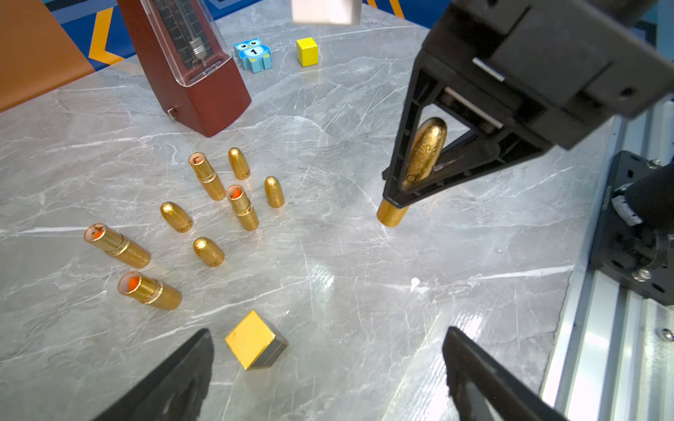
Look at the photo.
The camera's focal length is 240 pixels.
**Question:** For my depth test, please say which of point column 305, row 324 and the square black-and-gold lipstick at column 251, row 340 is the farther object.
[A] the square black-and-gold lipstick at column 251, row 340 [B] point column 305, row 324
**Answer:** B

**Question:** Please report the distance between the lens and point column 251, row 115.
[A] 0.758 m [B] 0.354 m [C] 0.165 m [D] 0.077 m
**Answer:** B

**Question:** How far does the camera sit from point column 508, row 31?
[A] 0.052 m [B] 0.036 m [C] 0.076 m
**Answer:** C

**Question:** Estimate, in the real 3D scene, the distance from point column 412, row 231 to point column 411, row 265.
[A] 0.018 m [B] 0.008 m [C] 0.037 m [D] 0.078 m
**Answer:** C

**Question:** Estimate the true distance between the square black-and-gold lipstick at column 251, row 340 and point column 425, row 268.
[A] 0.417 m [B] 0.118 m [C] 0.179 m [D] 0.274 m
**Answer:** C

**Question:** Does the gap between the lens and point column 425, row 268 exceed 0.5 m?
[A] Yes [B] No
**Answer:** B

